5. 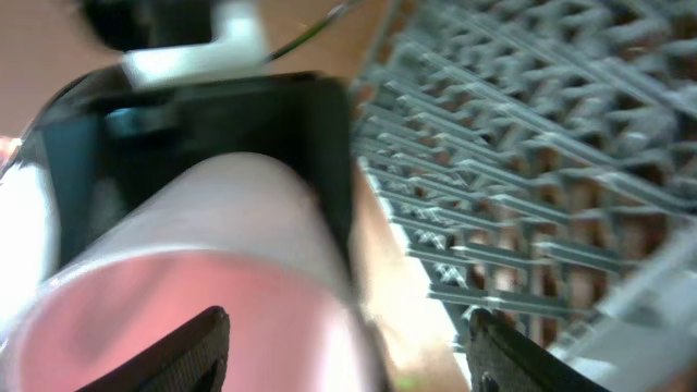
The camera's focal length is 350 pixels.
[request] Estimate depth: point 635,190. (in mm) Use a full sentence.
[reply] In this image, the depth of point 635,190 is roughly 268 mm.
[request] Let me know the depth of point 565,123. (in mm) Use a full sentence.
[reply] As far as I can tell, point 565,123 is 330 mm from the camera.
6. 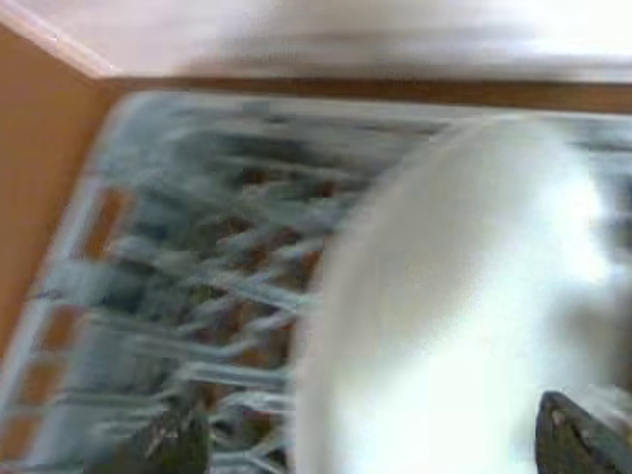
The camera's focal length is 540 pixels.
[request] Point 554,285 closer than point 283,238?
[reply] Yep.
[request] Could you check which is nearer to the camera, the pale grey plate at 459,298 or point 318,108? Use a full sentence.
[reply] Of the pale grey plate at 459,298 and point 318,108, the shallower in depth is the pale grey plate at 459,298.
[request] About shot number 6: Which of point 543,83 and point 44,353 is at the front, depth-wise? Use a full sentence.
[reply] In the depth comparison of point 543,83 and point 44,353, the closer one is point 543,83.
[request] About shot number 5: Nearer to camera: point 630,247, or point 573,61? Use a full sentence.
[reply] Looking at point 630,247 and point 573,61, the camera sits closer to point 630,247.
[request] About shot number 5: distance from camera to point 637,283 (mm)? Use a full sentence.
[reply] Relative to the camera, point 637,283 sits at a depth of 176 mm.
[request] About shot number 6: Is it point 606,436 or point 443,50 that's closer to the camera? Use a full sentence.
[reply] Of point 606,436 and point 443,50, the camera is closer to point 606,436.
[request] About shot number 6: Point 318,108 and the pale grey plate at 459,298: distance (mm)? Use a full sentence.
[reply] The direct distance between point 318,108 and the pale grey plate at 459,298 works out to 153 mm.
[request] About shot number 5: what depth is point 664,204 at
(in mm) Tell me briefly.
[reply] The z-distance from the camera to point 664,204 is 249 mm.
